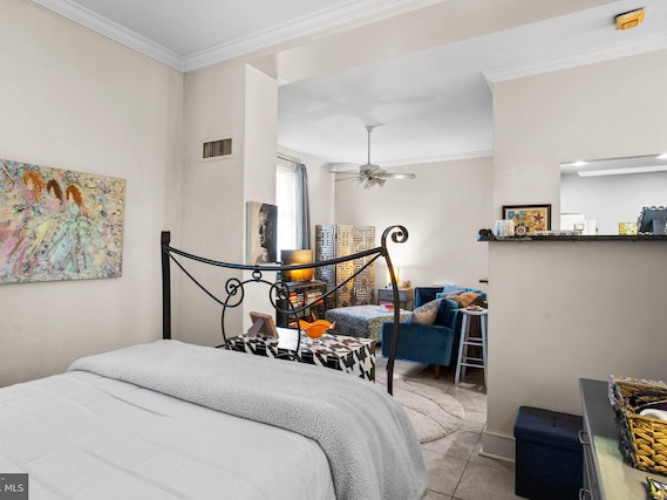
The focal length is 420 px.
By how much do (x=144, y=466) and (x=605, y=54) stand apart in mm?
4147

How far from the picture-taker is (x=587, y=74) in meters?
3.51

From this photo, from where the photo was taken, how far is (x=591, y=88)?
3.50 meters

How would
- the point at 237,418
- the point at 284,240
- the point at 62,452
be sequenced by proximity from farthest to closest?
1. the point at 284,240
2. the point at 237,418
3. the point at 62,452

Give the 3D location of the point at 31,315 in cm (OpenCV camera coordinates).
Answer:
(-188, 41, 254)

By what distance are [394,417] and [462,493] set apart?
38.1 inches

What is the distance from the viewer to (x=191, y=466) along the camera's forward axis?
1084 mm

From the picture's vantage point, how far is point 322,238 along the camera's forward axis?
754 cm

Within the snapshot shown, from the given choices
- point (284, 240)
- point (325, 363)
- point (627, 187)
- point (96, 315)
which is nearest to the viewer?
point (325, 363)

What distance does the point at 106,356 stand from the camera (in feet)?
6.45

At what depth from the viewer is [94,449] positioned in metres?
1.19

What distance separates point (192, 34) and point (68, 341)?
237 cm

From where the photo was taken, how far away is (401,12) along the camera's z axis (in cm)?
260

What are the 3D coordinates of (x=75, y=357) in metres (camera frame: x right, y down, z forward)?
(-1.76, 0.73, 2.79)

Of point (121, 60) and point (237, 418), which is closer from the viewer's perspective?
point (237, 418)

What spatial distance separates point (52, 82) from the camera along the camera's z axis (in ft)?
8.67

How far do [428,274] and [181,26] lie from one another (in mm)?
5540

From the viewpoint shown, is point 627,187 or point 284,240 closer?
point 627,187

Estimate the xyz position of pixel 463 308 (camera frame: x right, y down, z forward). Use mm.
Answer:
(1395, 630, 4516)

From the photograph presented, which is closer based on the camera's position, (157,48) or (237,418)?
(237,418)

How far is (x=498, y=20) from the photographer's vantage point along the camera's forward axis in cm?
264

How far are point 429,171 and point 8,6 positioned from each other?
611 cm

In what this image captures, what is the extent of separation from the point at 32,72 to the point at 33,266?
3.97 ft
